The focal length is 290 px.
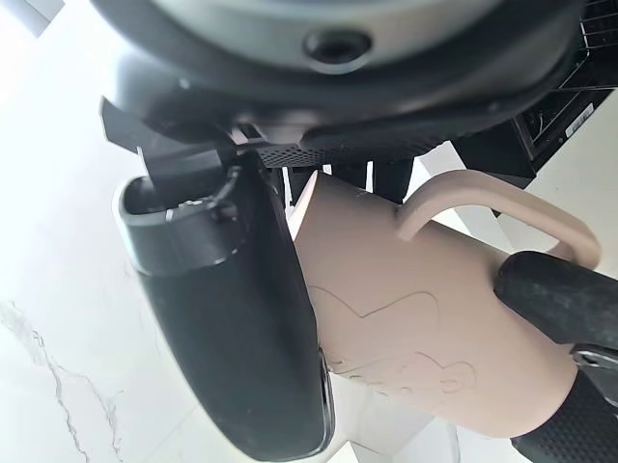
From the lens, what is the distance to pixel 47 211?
0.646 meters

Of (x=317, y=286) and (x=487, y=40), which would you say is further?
(x=317, y=286)

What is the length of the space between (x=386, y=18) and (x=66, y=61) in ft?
2.728

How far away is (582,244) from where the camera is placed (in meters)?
0.099

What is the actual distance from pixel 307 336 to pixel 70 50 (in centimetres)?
82.7

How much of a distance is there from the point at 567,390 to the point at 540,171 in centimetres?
43.5

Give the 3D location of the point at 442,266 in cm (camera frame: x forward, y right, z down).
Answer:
(9.6, 4.4, 0.8)

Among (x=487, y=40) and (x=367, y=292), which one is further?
(x=367, y=292)

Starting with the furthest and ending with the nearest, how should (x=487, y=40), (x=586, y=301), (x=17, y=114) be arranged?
1. (x=17, y=114)
2. (x=586, y=301)
3. (x=487, y=40)

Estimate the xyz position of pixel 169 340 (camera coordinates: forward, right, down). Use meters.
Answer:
(0.067, -0.032, 0.023)

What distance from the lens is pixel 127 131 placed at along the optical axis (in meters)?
0.054

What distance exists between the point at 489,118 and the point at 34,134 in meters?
0.855

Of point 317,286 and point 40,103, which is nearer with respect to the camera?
point 317,286

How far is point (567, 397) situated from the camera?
0.349 feet

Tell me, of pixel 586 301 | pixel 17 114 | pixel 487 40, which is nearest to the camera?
pixel 487 40

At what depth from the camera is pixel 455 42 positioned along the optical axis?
0.141ft

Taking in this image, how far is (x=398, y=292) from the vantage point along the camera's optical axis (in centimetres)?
9.2

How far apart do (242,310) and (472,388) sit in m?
0.088

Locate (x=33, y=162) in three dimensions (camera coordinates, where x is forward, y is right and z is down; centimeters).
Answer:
(62.2, -59.0, -17.1)

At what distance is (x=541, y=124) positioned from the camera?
0.395m

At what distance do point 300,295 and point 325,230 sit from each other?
0.027m

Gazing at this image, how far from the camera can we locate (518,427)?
0.342ft

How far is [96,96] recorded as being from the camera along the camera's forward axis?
2.063ft
